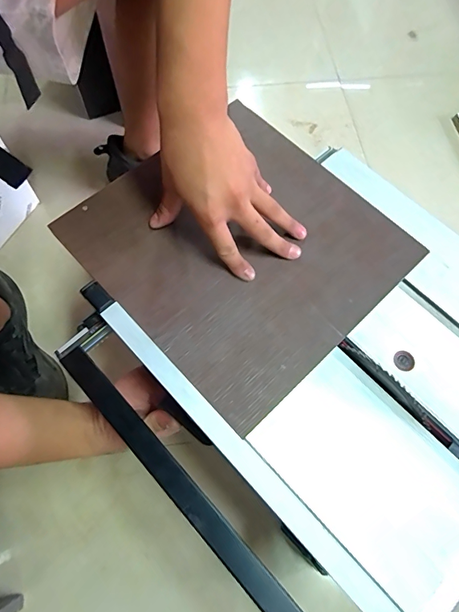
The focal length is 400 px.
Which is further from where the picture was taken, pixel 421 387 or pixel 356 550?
pixel 421 387

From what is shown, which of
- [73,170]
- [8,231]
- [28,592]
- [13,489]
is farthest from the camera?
[73,170]

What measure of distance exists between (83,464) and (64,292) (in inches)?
12.91

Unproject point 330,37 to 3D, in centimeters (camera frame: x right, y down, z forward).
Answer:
(27.2, -72.1, 107.2)

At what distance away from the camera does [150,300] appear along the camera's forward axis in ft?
1.306

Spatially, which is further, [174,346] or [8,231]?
[8,231]

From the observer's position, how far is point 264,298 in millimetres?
405

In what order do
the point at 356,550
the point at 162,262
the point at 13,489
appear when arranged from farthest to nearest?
the point at 13,489, the point at 162,262, the point at 356,550

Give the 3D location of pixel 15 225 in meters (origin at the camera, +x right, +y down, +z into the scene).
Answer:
(-0.423, -0.158, 0.779)

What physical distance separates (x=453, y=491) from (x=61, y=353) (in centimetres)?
39.1

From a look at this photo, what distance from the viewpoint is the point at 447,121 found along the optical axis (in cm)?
94.2

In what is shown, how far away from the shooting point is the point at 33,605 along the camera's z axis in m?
0.549

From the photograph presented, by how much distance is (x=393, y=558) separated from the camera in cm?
33.1

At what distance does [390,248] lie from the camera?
0.436m

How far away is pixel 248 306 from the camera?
401mm

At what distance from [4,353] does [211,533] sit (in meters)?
0.415

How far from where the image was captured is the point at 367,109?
37.86 inches

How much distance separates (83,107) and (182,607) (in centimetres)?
96.8

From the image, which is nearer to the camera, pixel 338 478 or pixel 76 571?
pixel 338 478

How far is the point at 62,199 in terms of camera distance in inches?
32.18

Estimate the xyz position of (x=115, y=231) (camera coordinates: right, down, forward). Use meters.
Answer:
(-0.124, -0.082, 0.430)

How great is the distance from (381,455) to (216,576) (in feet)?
1.233

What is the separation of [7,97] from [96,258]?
0.755 metres
